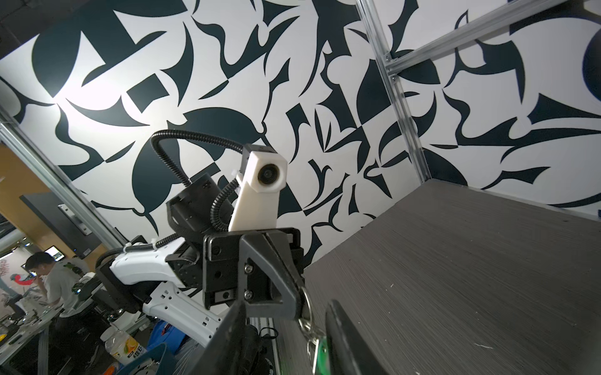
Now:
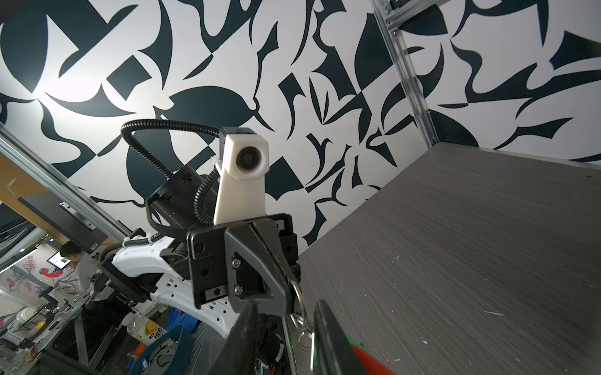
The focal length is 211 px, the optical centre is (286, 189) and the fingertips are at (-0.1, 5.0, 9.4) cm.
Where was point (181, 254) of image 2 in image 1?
[188, 259]
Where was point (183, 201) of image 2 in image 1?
[200, 207]
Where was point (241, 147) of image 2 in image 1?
[263, 163]
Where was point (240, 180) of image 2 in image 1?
[259, 193]
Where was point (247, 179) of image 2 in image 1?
[265, 192]
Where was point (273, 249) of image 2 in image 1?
[284, 258]
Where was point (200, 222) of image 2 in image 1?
[214, 228]
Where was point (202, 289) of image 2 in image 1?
[212, 291]
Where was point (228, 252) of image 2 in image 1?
[241, 258]
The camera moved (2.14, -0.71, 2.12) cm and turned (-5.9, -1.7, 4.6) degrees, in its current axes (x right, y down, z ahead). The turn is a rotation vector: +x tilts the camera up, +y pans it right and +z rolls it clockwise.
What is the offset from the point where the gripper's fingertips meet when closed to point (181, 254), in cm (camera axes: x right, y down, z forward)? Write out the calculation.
Same point in image 1: (188, 259)
Lens distortion: small
Corrected for the turn = (188, 259) rotated by (5.9, 1.7, -4.6) degrees = (203, 242)
Disparity in x = 203 - 181 = 22 px
Pixels from centre = 203 - 286 = -83 px
Depth = (focal length × move right - pixels from centre × move ahead) / disparity = (211 × 2.14 - (-83) × 2.12) / 22 = (451.54 - (-175.96)) / 22 = 627.5 / 22 = 28.5 cm
Right of the camera ≈ -14.2 cm
Down from the camera ≈ 8.2 cm
Offset = (right, down, depth) - fingertips = (-14.2, 8.2, 28.5) - (-0.1, 5.0, 9.4) = (-14.1, 3.2, 19.1) cm
If I closed now, would that point be between the fingertips? no
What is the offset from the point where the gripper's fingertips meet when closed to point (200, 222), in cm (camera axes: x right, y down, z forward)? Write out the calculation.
Same point in image 1: (214, 228)
Lens distortion: small
Corrected for the turn = (214, 228) rotated by (5.9, 1.7, -4.6) degrees = (224, 211)
Disparity in x = 224 - 200 = 24 px
Pixels from centre = 224 - 286 = -62 px
Depth = (focal length × move right - pixels from centre × move ahead) / disparity = (211 × 2.14 - (-62) × 2.12) / 24 = (451.54 - (-131.44)) / 24 = 582.98 / 24 = 24.3 cm
Right of the camera ≈ -10.0 cm
Down from the camera ≈ 3.5 cm
Offset = (right, down, depth) - fingertips = (-10.0, 3.5, 24.3) - (-0.1, 5.0, 9.4) = (-9.9, -1.5, 14.9) cm
If I closed now, would that point be between the fingertips? no
